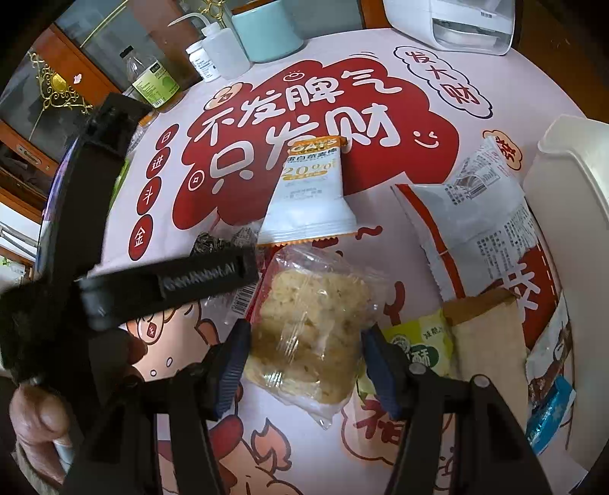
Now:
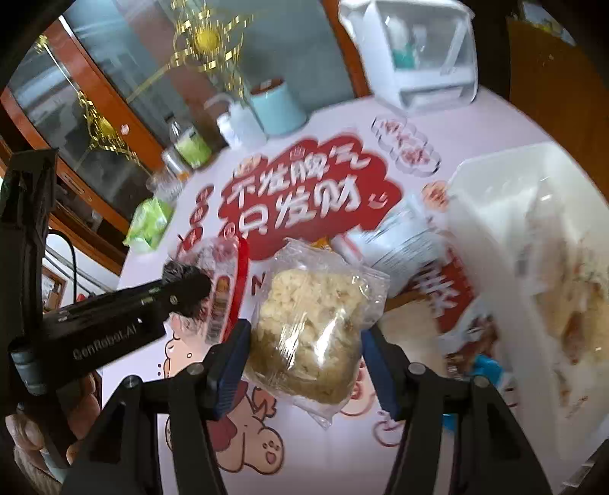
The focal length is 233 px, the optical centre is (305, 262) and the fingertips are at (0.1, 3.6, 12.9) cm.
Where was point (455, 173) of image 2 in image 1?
[551, 125]
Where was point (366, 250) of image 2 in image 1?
[453, 217]
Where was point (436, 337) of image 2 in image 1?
[526, 358]
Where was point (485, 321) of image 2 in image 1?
[565, 331]
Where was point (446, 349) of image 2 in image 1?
[534, 373]
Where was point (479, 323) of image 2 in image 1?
[562, 335]
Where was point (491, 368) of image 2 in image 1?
[565, 389]
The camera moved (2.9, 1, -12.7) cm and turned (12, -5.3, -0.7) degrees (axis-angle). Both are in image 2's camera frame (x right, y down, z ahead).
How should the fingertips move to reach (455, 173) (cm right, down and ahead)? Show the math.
Match in image 1: (551, 125)
Lens distortion: too large to triangulate
Depth by eye ≈ 19.7 cm
Right of the camera ≈ 16.0 cm
Down from the camera ≈ -9.4 cm
From the fingertips = (right, down, depth) - fingertips = (16.0, -9.4, 19.7) - (0.1, 3.6, 12.9) = (15.9, -13.0, 6.8) cm
Between the fingers? no
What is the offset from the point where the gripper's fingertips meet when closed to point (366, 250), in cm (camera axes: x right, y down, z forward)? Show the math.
Match in image 1: (453, 217)
Lens distortion: too large to triangulate
Depth by eye ≈ 23.0 cm
Right of the camera ≈ 6.2 cm
Down from the camera ≈ -1.2 cm
From the fingertips = (right, down, depth) - fingertips = (6.2, -1.2, 23.0) - (0.1, 3.6, 12.9) = (6.1, -4.8, 10.1) cm
Between the fingers? no
